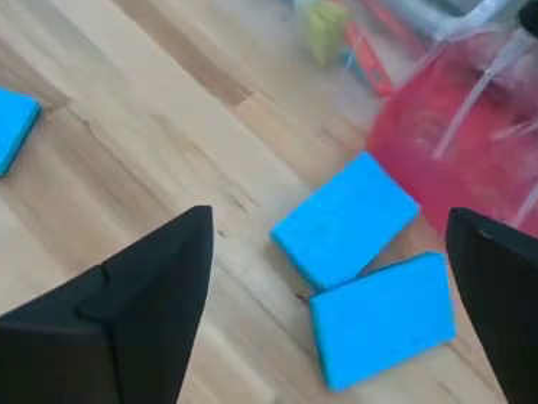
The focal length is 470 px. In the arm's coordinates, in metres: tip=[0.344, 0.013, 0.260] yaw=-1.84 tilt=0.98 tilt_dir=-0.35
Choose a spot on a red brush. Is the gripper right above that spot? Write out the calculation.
Red brush: pixel (368, 58)
Spot straight below the gripper: (262, 384)
Gap right in the image: about 0.074 m
Gap up in the image: about 0.229 m
Image right, in the arm's axes = (cos(yaw), sin(yaw)) = (cos(-1.84), sin(-1.84)) = (-0.266, -0.964)
Image up, in the arm's axes = (-sin(yaw), cos(yaw)) = (0.964, -0.266)
Move = gap right * image right + gap up * image up = 0.074 * (-0.266, -0.964) + 0.229 * (0.964, -0.266) = (0.201, -0.132) m
Goal = tip + move = (0.344, 0.013) + (0.201, -0.132) = (0.545, -0.119) m
Length of the move = sqrt(0.201^2 + (-0.132)^2) = 0.240 m
Lined up (within 0.02 m)? 0.240 >= 0.02, so no
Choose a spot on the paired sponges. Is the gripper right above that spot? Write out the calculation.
Paired sponges: pixel (346, 223)
Spot straight below the gripper: (262, 384)
Gap right in the image: about 0.056 m
Gap up in the image: about 0.102 m
Image right, in the arm's axes = (cos(yaw), sin(yaw)) = (cos(-1.84), sin(-1.84)) = (-0.266, -0.964)
Image up, in the arm's axes = (-sin(yaw), cos(yaw)) = (0.964, -0.266)
Move = gap right * image right + gap up * image up = 0.056 * (-0.266, -0.964) + 0.102 * (0.964, -0.266) = (0.083, -0.081) m
Goal = tip + move = (0.344, 0.013) + (0.083, -0.081) = (0.427, -0.068) m
Length of the move = sqrt(0.083^2 + (-0.081)^2) = 0.116 m
Lined up (within 0.02 m)? 0.116 >= 0.02, so no
